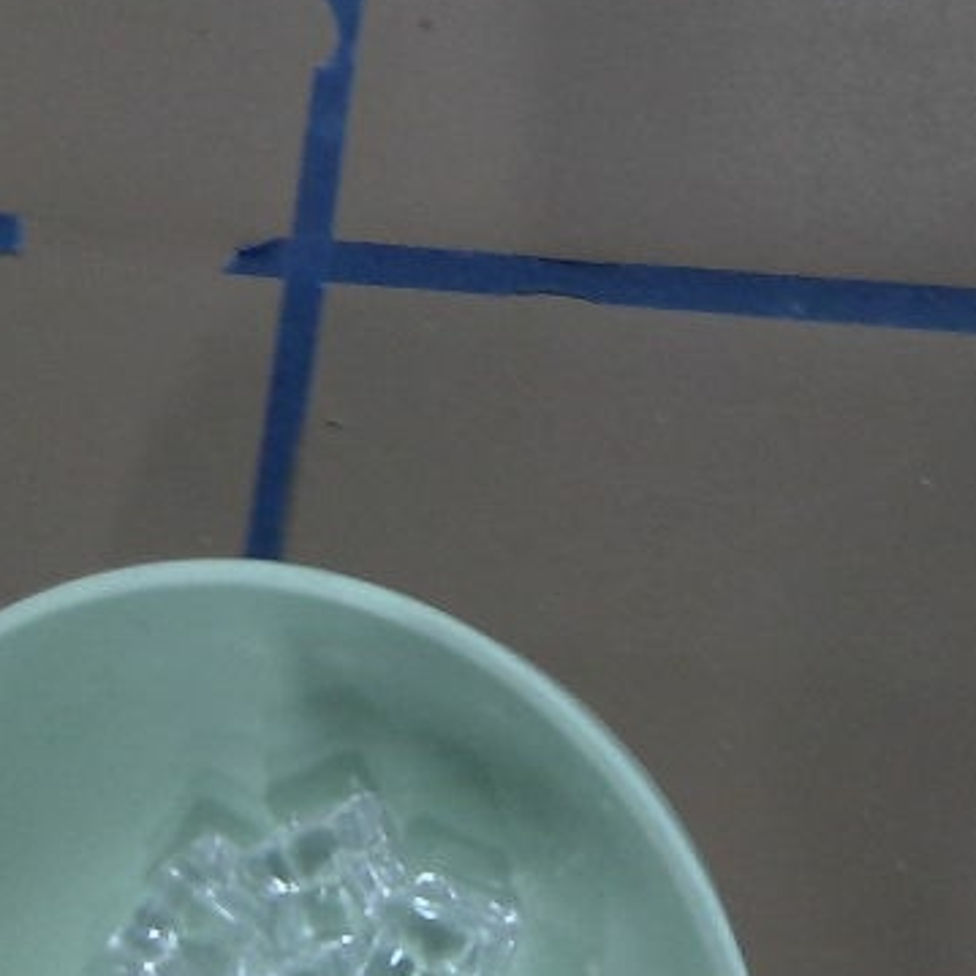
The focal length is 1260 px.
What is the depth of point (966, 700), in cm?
26.3
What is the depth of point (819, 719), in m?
0.27
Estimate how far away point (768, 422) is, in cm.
27.3
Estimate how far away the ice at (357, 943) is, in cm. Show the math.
Actual size ≈ 6.5 cm
Opposite edges: (110, 943), (512, 943)
Size in pixels = 512 - 110 = 402 px
Distance from the camera = focal length * actual size / size in pixels = 1260 * 6.5 / 402 = 20.4 cm
